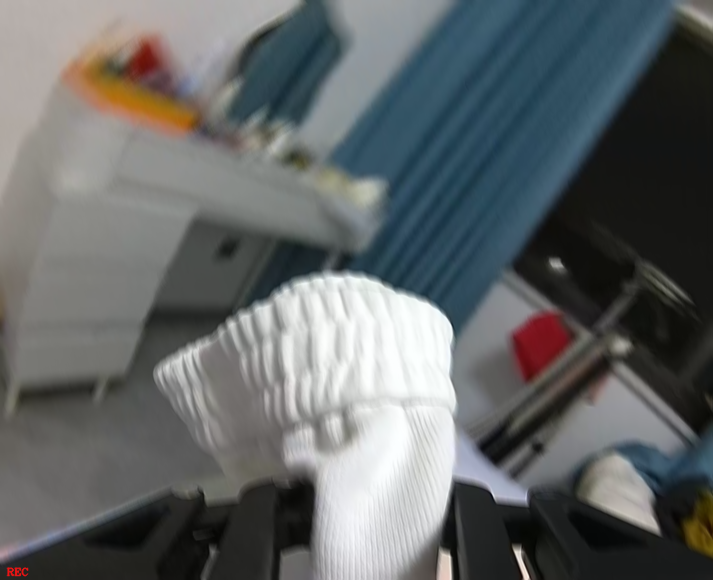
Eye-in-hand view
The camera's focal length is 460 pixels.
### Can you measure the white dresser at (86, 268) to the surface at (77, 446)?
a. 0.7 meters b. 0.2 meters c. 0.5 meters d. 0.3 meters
c

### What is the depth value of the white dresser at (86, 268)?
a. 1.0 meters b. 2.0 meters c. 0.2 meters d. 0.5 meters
a

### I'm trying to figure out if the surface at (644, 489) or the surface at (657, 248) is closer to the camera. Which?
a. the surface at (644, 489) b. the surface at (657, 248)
a

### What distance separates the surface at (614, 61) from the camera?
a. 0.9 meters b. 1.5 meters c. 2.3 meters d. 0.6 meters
b

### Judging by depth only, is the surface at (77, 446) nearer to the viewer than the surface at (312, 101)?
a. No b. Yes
b

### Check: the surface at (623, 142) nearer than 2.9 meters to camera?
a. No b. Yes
b

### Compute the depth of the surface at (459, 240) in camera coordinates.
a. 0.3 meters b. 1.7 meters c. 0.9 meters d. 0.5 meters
b

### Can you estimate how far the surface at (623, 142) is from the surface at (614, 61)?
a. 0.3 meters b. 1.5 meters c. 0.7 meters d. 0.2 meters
a

